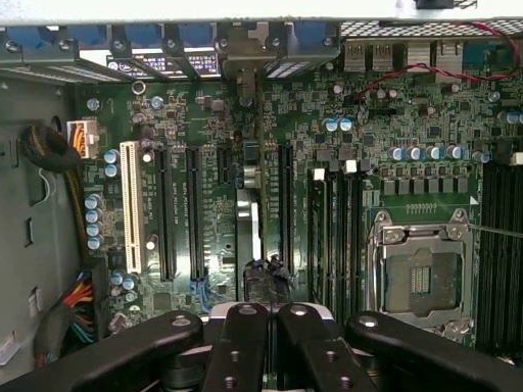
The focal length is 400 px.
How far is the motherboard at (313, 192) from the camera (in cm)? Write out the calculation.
Actual size ≈ 27.5 cm
Edges: (85, 191), (486, 193)
Size in the image = √((486 − 85)² + (193 − 191)²) = 401 px
Distance from the camera = focal length × actual size ÷ size in the image = 400 × 27.5 ÷ 401 = 27.4 cm
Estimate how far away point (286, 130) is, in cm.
27.0
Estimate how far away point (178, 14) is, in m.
0.115
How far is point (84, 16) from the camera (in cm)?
11.4
